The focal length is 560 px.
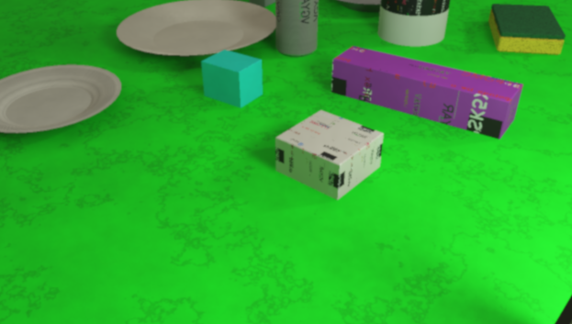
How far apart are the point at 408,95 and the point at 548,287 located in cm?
25.1

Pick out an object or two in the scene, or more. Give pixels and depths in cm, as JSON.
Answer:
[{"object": "box", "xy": [427, 90], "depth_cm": 56.2}, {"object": "plate", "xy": [43, 98], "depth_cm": 61.5}, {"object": "sponge", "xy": [525, 29], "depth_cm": 71.3}]

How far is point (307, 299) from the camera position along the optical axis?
374 millimetres

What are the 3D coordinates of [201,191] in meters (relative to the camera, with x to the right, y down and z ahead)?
(-0.073, 0.025, 0.475)

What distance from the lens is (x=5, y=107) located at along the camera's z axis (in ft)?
1.954

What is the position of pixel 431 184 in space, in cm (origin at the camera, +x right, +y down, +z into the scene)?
(12.3, 2.0, 48.3)

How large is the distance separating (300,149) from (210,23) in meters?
0.414

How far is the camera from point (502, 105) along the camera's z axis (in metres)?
0.526

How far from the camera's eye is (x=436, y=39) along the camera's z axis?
0.745m

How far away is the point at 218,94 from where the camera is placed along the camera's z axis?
2.004 feet

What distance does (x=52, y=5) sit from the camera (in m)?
0.909

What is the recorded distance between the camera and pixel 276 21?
27.67 inches

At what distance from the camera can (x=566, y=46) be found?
0.734m

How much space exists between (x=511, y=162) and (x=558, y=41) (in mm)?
271
